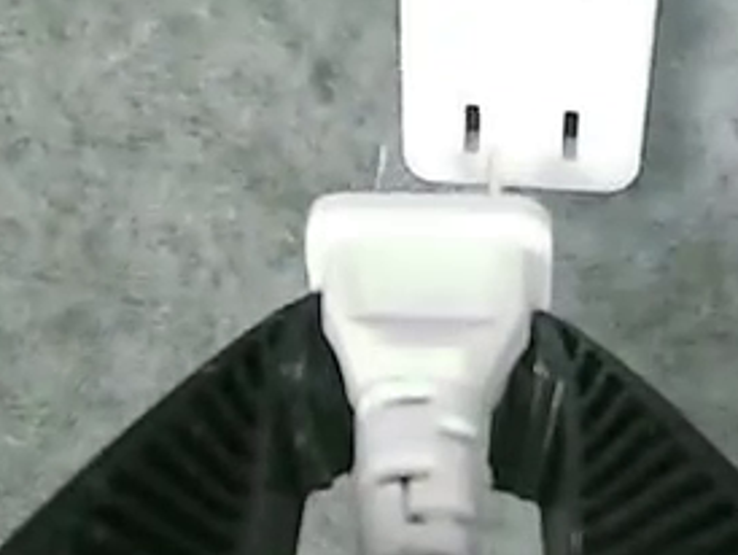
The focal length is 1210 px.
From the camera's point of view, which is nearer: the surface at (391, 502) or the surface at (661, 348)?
surface at (391, 502)
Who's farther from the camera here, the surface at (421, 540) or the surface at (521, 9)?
surface at (521, 9)
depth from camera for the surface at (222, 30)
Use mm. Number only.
167
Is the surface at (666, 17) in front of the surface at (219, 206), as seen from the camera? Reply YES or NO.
YES
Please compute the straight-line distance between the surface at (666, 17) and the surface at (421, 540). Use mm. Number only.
80
